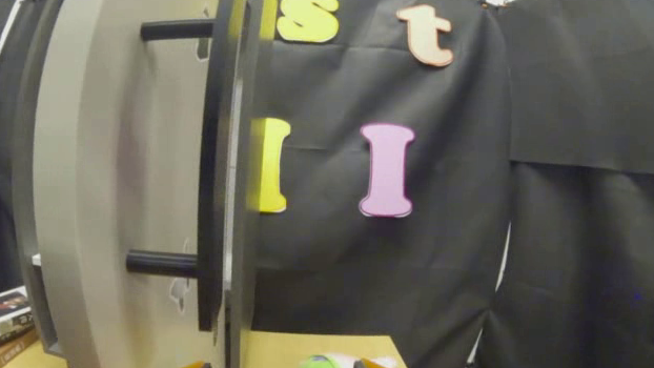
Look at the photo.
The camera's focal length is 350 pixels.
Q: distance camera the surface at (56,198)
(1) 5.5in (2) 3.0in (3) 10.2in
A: 2
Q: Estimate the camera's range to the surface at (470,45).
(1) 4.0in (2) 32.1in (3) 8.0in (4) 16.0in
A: 2
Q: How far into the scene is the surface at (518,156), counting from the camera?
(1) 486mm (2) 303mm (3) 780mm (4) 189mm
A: 3
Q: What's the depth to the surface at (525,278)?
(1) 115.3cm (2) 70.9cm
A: 2
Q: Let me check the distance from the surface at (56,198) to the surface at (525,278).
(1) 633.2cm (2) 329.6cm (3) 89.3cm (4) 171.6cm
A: 3
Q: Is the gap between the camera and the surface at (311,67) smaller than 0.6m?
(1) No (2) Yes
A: 1
